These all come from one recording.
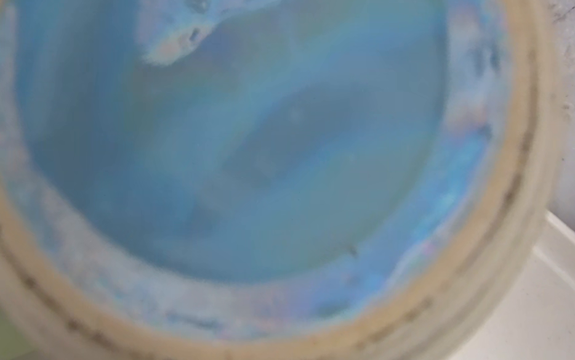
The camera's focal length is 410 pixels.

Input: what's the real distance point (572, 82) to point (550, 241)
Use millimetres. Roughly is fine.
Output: 60 mm
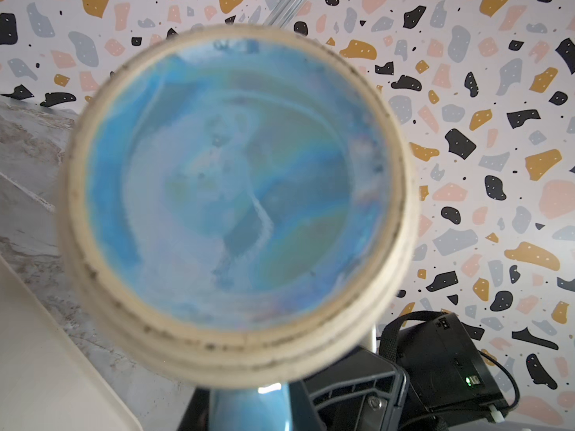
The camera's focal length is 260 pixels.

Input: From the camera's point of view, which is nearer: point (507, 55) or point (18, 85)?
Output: point (18, 85)
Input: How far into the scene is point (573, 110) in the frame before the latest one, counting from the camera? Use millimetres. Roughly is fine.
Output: 171 mm
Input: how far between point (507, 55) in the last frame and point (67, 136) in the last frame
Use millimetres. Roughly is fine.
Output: 772 mm
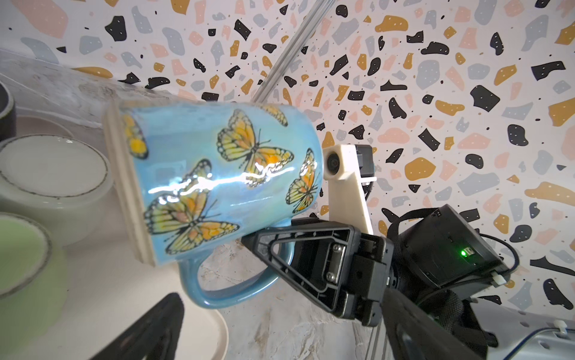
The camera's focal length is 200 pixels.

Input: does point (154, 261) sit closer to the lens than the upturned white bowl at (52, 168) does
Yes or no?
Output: yes
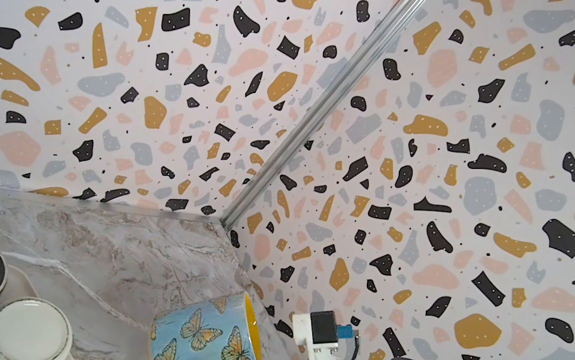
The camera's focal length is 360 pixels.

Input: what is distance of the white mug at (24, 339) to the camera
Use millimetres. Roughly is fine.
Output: 304 mm
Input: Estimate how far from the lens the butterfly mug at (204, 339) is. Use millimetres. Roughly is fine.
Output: 358 mm
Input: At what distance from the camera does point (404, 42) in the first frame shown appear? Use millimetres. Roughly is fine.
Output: 50 mm
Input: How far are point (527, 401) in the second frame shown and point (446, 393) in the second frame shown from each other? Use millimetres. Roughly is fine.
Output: 516 mm
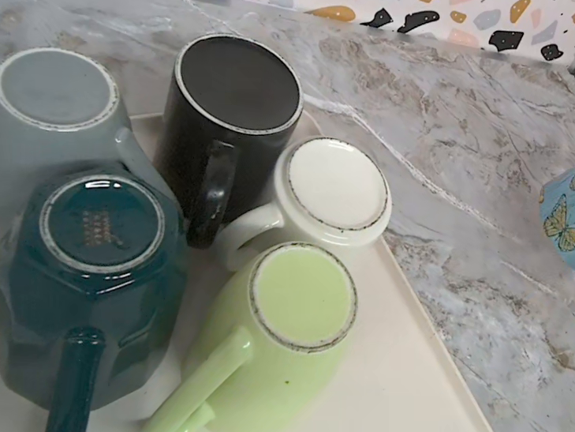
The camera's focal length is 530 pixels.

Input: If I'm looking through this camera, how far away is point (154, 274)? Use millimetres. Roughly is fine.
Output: 259 mm
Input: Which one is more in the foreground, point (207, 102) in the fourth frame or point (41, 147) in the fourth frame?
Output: point (41, 147) in the fourth frame
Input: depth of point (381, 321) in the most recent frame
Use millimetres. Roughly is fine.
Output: 400 mm
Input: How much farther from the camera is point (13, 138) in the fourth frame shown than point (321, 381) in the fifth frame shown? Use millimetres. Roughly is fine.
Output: 202 mm
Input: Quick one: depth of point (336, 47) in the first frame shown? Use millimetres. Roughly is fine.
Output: 51 mm
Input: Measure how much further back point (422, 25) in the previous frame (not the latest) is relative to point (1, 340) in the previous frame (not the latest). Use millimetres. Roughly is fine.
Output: 469 mm
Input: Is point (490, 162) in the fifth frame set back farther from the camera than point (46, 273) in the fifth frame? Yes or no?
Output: yes
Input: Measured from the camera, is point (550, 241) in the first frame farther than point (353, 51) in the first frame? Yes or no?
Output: yes
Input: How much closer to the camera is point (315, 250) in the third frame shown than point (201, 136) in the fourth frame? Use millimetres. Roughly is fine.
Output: 514 mm
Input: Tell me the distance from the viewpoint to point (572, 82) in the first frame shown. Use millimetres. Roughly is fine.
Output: 172 mm
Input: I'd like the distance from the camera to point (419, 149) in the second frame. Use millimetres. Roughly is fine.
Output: 575 mm
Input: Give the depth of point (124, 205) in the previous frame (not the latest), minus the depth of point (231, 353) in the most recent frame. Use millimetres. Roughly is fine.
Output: 414 mm
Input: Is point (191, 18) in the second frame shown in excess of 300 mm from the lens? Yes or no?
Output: yes
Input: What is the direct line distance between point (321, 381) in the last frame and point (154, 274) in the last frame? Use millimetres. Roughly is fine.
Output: 96 mm
